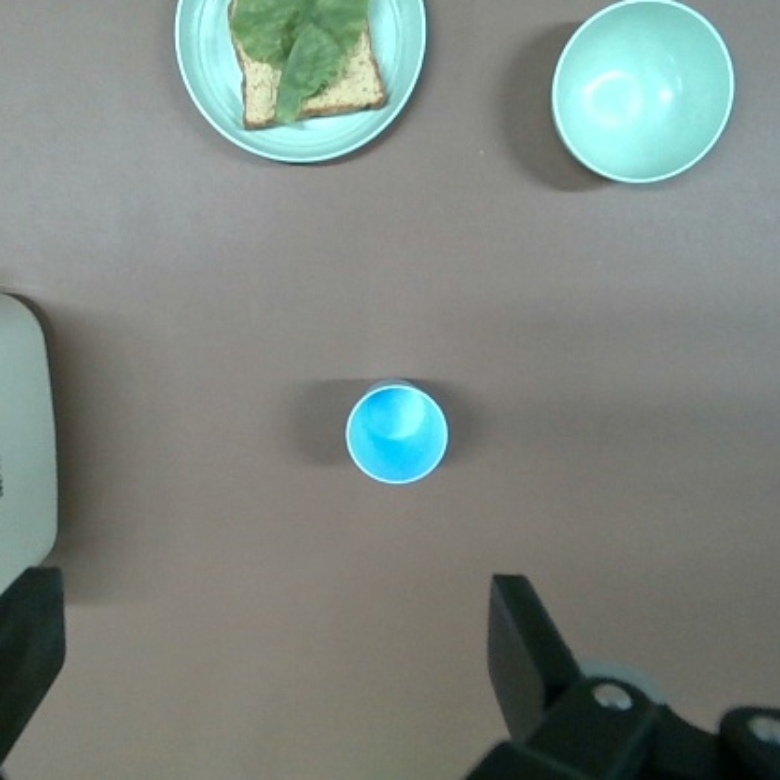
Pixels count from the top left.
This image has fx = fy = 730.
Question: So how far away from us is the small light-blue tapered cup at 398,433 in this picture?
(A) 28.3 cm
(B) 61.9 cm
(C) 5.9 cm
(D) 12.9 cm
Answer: B

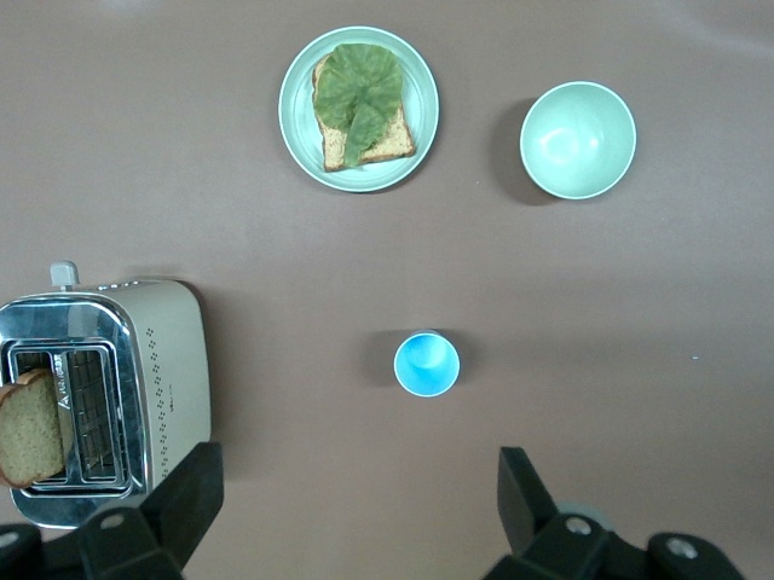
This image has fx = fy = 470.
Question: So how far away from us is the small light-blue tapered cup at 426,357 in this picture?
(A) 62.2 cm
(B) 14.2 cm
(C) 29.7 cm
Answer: A

